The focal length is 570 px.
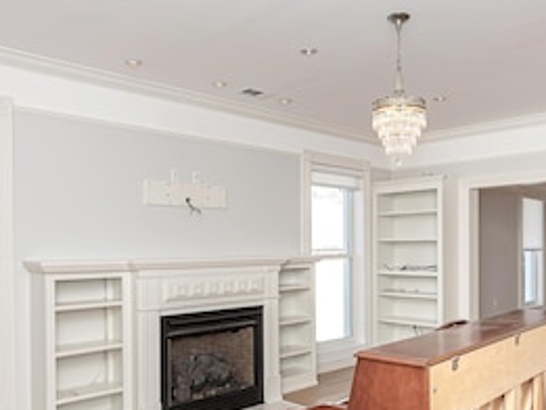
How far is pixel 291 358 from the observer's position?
5.60m

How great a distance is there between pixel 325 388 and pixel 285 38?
3.33 metres

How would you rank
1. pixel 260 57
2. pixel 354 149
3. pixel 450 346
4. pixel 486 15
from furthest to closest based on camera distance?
pixel 354 149 > pixel 260 57 > pixel 486 15 > pixel 450 346

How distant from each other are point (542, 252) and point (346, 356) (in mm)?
5999

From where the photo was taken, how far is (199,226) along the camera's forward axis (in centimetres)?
512

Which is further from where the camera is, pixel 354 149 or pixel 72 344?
pixel 354 149

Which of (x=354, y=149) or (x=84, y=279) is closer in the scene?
(x=84, y=279)

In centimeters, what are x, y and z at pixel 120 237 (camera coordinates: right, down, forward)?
(-119, 28, 458)

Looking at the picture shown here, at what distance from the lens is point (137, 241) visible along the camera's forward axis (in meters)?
4.68

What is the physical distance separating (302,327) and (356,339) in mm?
1180

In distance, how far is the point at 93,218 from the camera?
4.44 meters

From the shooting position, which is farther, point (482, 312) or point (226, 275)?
point (482, 312)

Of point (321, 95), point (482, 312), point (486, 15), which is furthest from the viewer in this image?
point (482, 312)

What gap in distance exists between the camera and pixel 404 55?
403 centimetres

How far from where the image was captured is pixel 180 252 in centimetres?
496

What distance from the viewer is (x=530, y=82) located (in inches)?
182

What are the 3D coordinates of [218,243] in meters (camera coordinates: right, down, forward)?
(-0.48, 0.38, 5.24)

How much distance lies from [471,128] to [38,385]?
15.8 feet

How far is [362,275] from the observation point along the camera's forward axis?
6.60 m

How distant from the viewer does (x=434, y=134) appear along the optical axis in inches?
256

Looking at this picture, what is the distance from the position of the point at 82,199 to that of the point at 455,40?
112 inches

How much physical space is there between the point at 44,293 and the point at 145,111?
5.55ft

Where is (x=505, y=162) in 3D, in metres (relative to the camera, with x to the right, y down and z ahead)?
(2.42, -0.41, 5.94)
